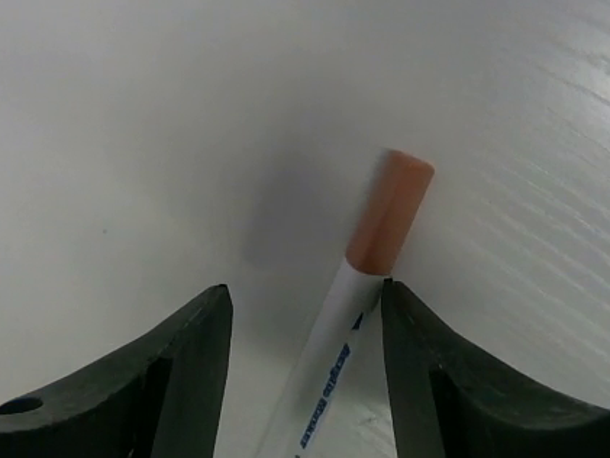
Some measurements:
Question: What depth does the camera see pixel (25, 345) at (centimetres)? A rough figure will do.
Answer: Maybe 19 centimetres.

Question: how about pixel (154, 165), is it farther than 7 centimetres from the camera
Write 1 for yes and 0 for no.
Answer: 1

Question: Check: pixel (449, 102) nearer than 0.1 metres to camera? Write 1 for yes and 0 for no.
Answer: 0

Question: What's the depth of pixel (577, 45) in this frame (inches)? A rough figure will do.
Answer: Close to 5 inches.

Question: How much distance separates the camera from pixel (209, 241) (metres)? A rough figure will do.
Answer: I'd estimate 0.16 metres.

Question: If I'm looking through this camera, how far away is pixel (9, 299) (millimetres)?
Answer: 185 millimetres or so.

